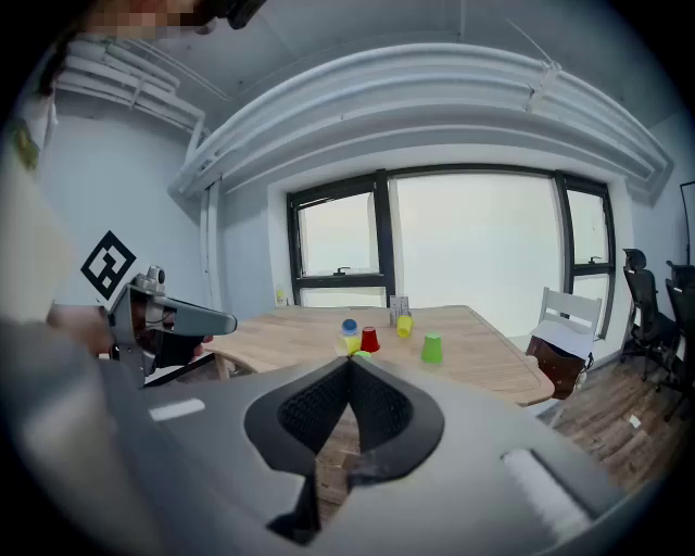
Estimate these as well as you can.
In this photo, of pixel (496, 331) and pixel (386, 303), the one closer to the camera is pixel (496, 331).
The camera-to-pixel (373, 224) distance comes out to 1.3 m.
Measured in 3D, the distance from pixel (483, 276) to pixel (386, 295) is 0.8 m.
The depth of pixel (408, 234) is 1.3 m.
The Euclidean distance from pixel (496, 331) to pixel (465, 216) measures 1.0 m.
